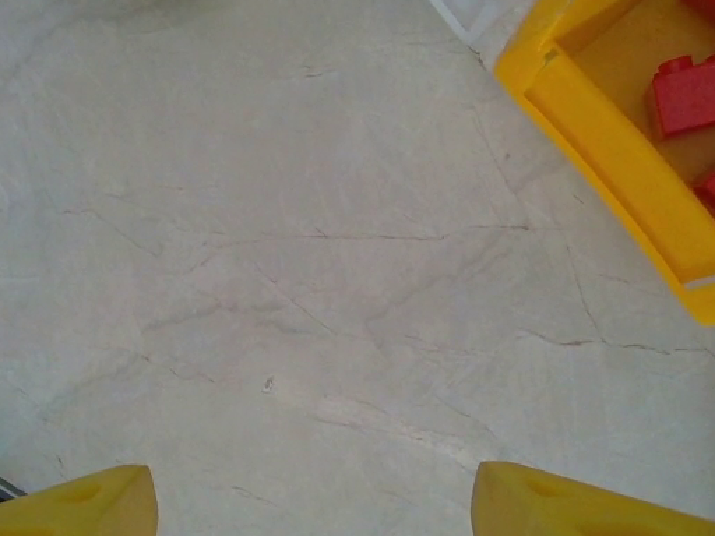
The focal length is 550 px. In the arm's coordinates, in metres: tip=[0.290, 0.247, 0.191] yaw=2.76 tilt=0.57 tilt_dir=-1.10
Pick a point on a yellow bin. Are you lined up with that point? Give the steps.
Yellow bin: at (624, 130)
Where the gripper would land: (478, 325)
Error right in the picture ≈ 0.052 m
Error up in the picture ≈ 0.076 m
Picture right, in the arm's axes = (cos(yaw), sin(yaw)) = (cos(2.76), sin(2.76)) = (-0.928, 0.372)
Picture up, in the arm's axes = (-sin(yaw), cos(yaw)) = (-0.372, -0.928)
Move = error right × picture right + error up × picture up = 0.052 × (-0.928, 0.372) + 0.076 × (-0.372, -0.928) = (-0.077, -0.051) m
Target = tip + move = (0.290, 0.247) + (-0.077, -0.051) = (0.213, 0.196) m
Distance to move = √((-0.077)² + (-0.051)²) = 0.092 m
Lined up (within 0.02 m)? 0.092 ≥ 0.02, so no
